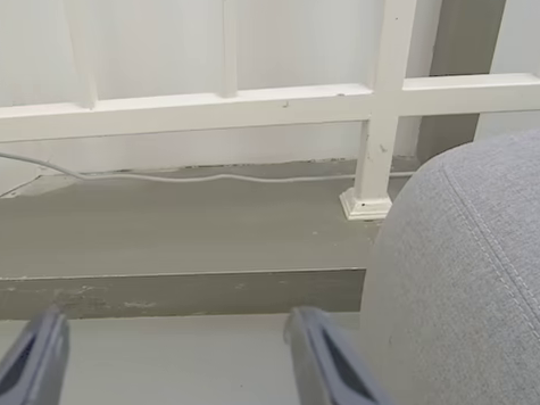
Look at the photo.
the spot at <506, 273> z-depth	359 millimeters.
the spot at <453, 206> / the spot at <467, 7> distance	656 millimeters.
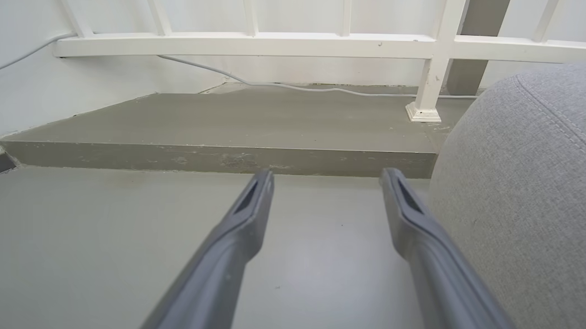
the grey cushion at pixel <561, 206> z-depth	163 millimeters.
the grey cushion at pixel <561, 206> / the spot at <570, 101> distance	96 millimeters.
